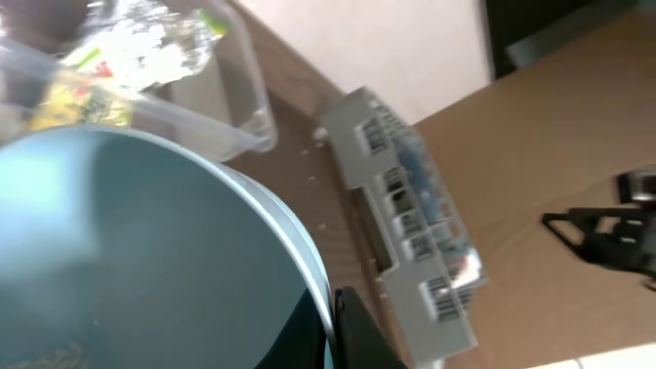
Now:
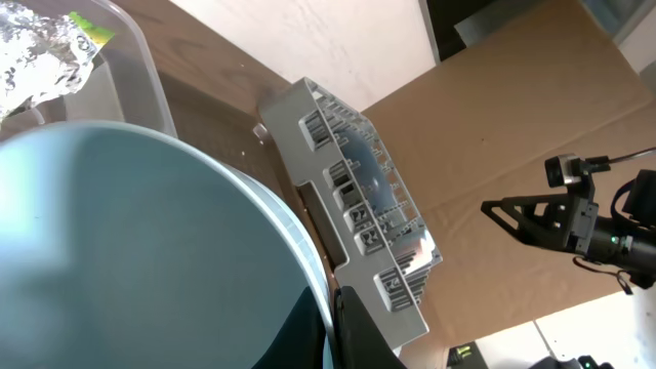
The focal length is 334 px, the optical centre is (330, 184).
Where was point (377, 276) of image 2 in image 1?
[425, 284]
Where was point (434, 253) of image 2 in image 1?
[479, 272]
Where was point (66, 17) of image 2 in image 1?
[193, 14]
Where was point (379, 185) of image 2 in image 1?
[430, 196]
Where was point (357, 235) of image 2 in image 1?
[407, 241]
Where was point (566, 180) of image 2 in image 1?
[639, 197]
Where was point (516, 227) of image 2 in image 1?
[580, 241]
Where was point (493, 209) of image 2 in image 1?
[555, 222]
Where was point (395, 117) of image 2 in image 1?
[444, 133]
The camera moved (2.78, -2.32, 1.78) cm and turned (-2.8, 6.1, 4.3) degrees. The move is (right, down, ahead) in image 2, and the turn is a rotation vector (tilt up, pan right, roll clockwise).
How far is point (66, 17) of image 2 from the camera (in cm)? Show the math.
Same point in image 1: (193, 14)
Lens distortion: small
Corrected for the turn = (193, 14) rotated by (2.8, -6.1, -4.3) degrees = (131, -4)
Shift in x = 131 - 66 = 65 px
Pixels from centre = 131 - 330 = -199 px
Depth = (focal length * move right - pixels from centre * move ahead) / shift = (334 * 2.78 - (-199) * 1.78) / 65 = (928.52 - (-354.22)) / 65 = 1282.74 / 65 = 19.7 cm
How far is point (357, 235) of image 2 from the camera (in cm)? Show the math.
Same point in image 1: (407, 241)
Lens distortion: small
Corrected for the turn = (407, 241) rotated by (2.8, -6.1, -4.3) degrees = (373, 219)
Shift in x = 373 - 357 = 16 px
Pixels from centre = 373 - 330 = 43 px
Depth = (focal length * move right - pixels from centre * move ahead) / shift = (334 * 2.78 - 43 * 1.78) / 16 = (928.52 - 76.54) / 16 = 851.98 / 16 = 53.2 cm
